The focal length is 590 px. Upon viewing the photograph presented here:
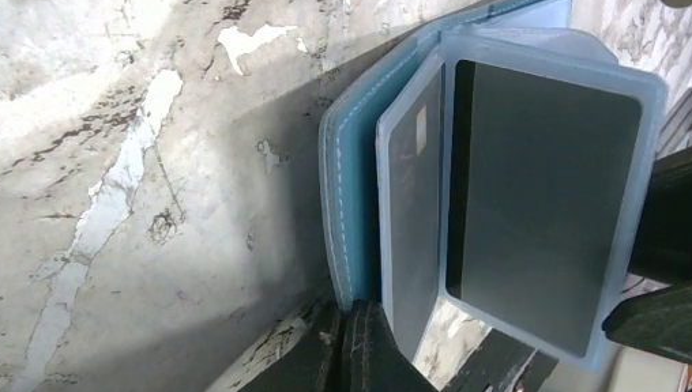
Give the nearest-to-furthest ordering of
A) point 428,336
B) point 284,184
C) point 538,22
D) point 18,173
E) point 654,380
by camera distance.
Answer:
point 18,173 → point 284,184 → point 538,22 → point 428,336 → point 654,380

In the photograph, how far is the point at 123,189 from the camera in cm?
10.6

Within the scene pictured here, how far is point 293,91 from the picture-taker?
13.5 cm

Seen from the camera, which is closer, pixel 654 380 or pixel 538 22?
pixel 538 22

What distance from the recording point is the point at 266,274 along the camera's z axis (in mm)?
144

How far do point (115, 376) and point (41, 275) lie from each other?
0.092ft

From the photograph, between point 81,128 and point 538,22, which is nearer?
point 81,128

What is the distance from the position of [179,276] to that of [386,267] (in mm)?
48

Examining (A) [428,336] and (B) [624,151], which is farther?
(A) [428,336]

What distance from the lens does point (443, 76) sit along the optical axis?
15.4cm

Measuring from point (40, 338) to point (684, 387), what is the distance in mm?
822

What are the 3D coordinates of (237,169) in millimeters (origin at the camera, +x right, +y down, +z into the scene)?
(-23, -5, 127)

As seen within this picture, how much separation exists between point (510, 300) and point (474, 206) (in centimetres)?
3.2

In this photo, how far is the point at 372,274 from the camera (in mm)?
142

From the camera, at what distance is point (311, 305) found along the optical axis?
162 mm

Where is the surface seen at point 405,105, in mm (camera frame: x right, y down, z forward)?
(13, -20, 132)

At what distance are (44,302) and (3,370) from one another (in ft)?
0.04

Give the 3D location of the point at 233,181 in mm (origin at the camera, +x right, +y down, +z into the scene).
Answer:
(-24, -3, 127)

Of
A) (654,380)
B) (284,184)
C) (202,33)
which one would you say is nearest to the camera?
(202,33)

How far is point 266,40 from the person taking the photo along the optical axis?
4.91 inches

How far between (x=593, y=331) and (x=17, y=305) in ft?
0.46

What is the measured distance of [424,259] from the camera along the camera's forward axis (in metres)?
0.17

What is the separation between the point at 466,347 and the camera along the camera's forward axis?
0.28 metres
